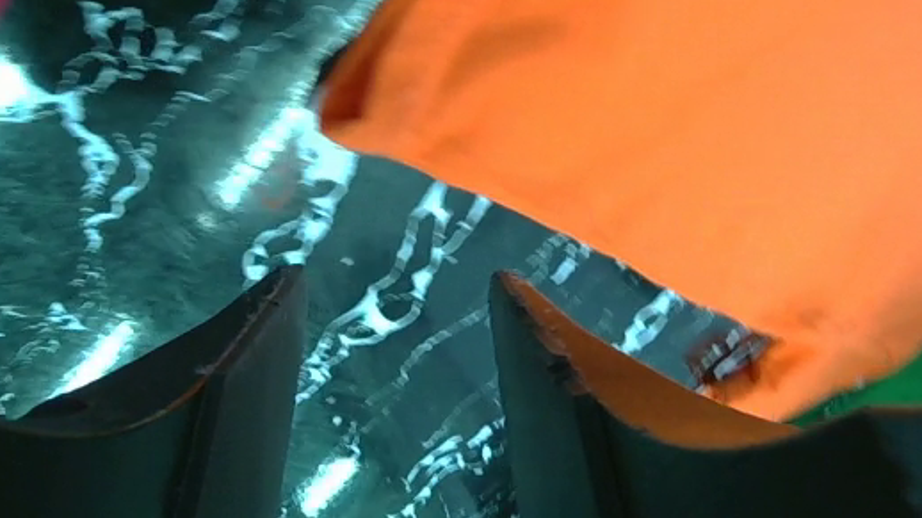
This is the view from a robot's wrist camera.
[request] how far is the orange cloth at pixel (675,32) away from the gripper tips
A: 0.13 meters B: 0.27 meters
[reply] A
